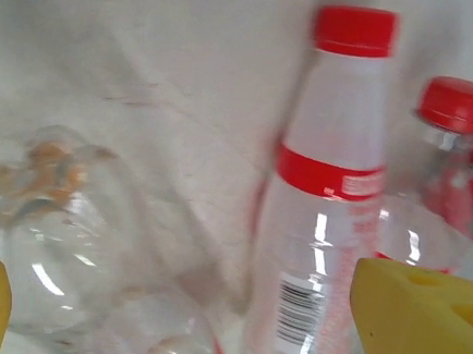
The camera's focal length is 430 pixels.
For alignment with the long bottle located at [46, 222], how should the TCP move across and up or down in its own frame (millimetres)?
left: 48 mm / down: 30 mm

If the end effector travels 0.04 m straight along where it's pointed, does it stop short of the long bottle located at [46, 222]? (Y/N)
Y

